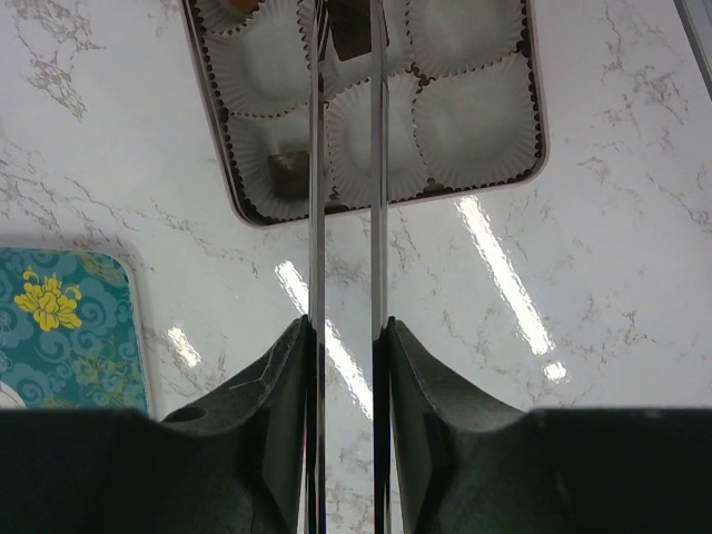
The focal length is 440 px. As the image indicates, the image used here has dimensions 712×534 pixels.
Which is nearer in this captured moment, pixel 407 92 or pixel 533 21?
pixel 533 21

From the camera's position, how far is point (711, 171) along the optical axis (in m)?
0.27

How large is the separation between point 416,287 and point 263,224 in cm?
12.0

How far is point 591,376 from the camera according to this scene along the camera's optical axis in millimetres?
313

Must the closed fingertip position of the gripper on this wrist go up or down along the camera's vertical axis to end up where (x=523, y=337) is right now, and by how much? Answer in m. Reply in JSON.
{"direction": "down", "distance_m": 0.030}

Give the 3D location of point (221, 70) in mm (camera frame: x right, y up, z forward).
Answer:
(-81, 120, 264)

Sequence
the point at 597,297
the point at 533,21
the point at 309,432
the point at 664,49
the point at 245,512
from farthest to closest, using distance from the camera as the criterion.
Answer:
the point at 597,297 → the point at 664,49 → the point at 533,21 → the point at 309,432 → the point at 245,512

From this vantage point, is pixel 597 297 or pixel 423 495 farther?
pixel 597 297

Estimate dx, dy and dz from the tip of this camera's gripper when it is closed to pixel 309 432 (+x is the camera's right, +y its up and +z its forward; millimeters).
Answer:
(-11, -27, -23)

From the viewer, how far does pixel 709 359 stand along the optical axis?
0.30m

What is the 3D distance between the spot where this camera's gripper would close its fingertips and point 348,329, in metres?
0.18

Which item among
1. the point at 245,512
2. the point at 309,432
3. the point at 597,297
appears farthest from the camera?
the point at 597,297

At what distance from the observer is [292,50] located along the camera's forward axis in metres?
0.28

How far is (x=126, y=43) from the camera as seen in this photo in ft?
0.98

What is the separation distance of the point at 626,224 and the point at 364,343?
19.7 cm

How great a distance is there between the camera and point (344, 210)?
0.27 m

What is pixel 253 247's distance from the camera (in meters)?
0.33

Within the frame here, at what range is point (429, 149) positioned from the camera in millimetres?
267

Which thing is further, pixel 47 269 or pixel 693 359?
pixel 47 269

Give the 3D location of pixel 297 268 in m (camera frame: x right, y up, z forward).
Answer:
(-0.042, -0.001, 0.324)

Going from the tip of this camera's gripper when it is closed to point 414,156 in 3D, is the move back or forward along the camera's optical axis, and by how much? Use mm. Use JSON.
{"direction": "forward", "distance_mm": 114}

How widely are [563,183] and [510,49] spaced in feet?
0.31

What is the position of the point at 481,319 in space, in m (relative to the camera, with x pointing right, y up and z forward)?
(0.092, -0.037, 0.314)

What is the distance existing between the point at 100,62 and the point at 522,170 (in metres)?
0.29

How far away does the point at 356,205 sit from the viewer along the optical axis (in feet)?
0.88

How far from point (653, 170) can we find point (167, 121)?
0.33 m

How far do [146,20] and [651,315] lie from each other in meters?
0.40
